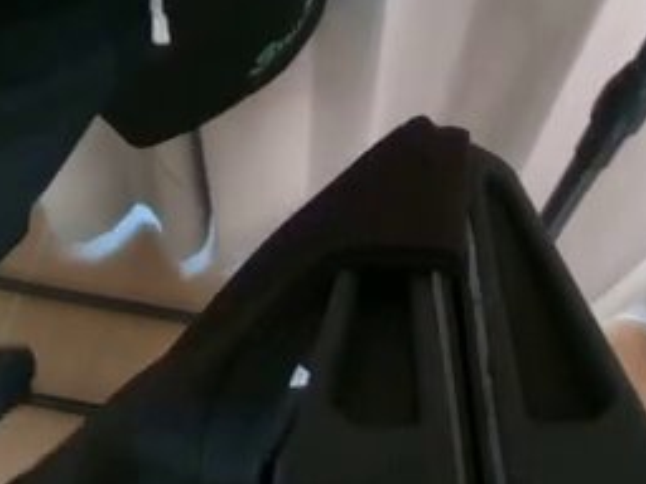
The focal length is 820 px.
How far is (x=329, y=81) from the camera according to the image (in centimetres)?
90.8

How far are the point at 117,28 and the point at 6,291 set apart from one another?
0.894 m

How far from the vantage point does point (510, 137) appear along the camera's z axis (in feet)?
2.943

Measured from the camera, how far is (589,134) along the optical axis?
1.797ft

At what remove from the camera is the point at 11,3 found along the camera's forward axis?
48.2 centimetres

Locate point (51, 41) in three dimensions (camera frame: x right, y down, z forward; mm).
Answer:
(-169, -127, 523)

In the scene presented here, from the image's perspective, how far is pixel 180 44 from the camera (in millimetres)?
604

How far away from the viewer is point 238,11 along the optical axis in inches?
24.20

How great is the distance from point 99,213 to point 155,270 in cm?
13.4

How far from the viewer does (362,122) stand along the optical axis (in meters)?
0.904

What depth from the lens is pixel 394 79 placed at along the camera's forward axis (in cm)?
83.6

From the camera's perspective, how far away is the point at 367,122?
2.947 ft

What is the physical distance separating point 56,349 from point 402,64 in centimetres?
75.9

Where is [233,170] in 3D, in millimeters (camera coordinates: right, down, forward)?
(-111, -94, 1060)

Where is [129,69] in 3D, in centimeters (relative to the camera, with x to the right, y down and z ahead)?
(-13.5, -12.3, 58.7)
